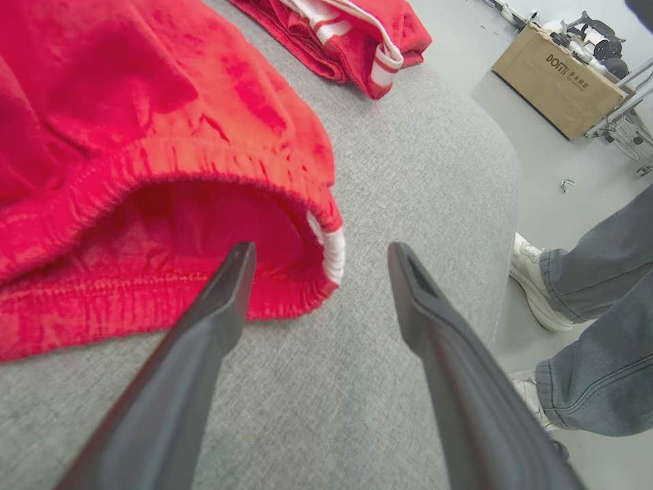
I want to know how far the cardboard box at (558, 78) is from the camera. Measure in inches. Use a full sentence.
Along the camera's viewing axis, the cardboard box at (558, 78) is 73.2 inches out.
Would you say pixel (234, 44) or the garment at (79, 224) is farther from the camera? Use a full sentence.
Of pixel (234, 44) and the garment at (79, 224), the one sitting further away is pixel (234, 44).
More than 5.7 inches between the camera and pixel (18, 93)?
no
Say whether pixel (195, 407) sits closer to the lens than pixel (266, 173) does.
yes
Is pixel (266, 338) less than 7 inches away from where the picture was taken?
yes
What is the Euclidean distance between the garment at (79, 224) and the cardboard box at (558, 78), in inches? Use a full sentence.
A string stretched from the garment at (79, 224) to the cardboard box at (558, 78) would measure 96.2 inches.
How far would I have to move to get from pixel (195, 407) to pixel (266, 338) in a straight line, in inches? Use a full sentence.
From pixel (195, 407) to pixel (266, 338) it is 2.0 inches.
